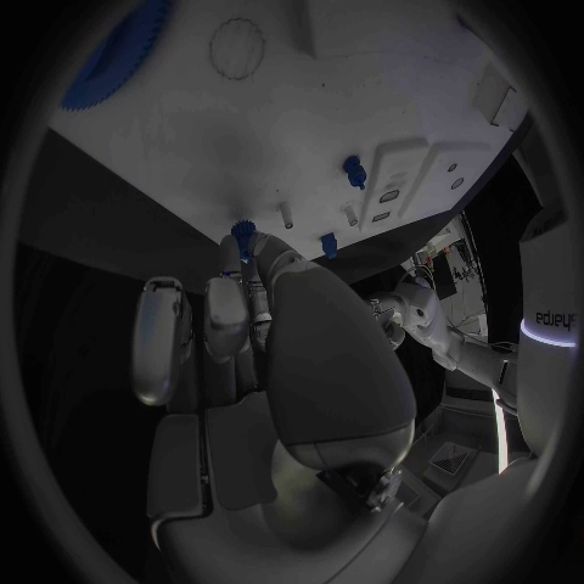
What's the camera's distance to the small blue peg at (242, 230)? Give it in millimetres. 133 mm
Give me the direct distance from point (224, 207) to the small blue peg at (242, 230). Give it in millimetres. 22 mm
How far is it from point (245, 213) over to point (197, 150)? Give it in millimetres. 65 mm
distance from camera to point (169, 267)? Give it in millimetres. 168 mm
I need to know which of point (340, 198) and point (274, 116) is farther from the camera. point (340, 198)
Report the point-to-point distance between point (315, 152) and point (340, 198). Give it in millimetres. 61 mm
